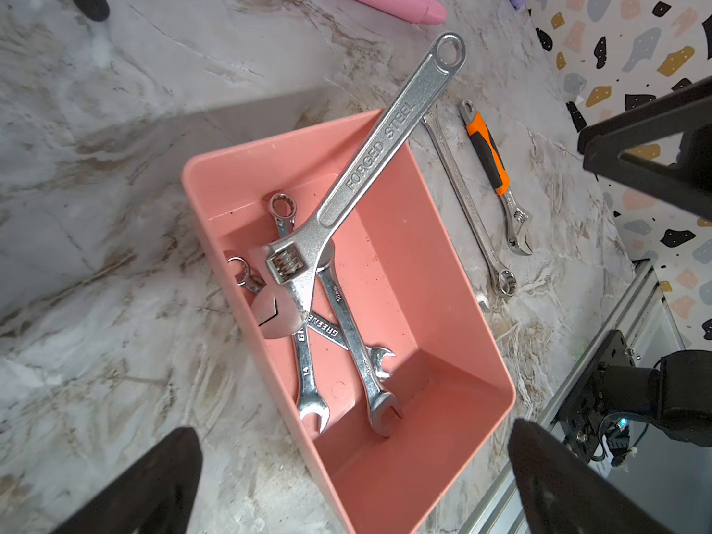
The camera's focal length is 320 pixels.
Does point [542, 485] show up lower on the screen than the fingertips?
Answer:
yes
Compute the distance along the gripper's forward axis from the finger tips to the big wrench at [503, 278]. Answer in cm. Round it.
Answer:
~28 centimeters
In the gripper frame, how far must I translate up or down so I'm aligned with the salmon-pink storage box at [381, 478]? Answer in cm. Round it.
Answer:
15 centimeters down
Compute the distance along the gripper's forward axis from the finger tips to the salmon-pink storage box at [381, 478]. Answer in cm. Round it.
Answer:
~8 centimeters
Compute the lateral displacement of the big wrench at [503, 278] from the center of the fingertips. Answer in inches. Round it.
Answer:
7 inches to the right
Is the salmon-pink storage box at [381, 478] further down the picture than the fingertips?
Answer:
yes
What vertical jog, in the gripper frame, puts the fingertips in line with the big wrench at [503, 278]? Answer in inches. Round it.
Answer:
5 inches down
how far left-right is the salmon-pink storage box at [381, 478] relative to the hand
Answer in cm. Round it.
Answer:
2 centimeters to the right
